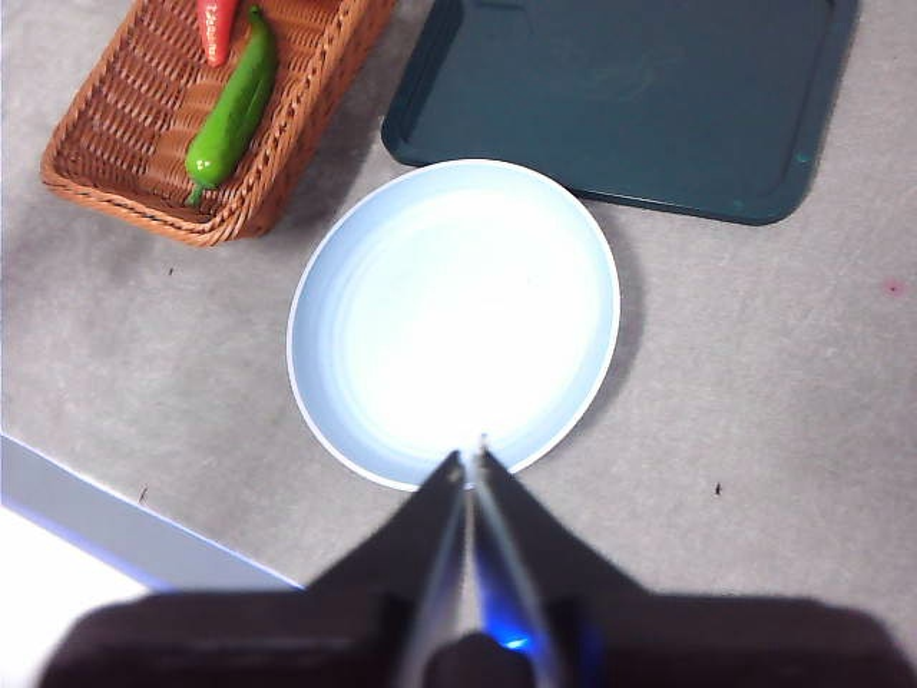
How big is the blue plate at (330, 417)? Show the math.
Real size ~ 20.1 cm
Edge pixels: (287, 352), (620, 290)
Apparent size = sqrt((620 - 287)**2 + (352 - 290)**2) = 339 px
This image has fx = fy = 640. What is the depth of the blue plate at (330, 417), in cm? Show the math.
Depth = focal length * real size / apparent size = 640 * 20.1 / 339 = 37.9 cm
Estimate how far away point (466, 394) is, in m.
0.38
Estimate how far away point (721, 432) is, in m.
0.33
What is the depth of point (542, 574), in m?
0.08
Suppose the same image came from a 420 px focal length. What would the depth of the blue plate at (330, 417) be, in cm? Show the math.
Depth = focal length * real size / apparent size = 420 * 20.1 / 339 = 24.9 cm
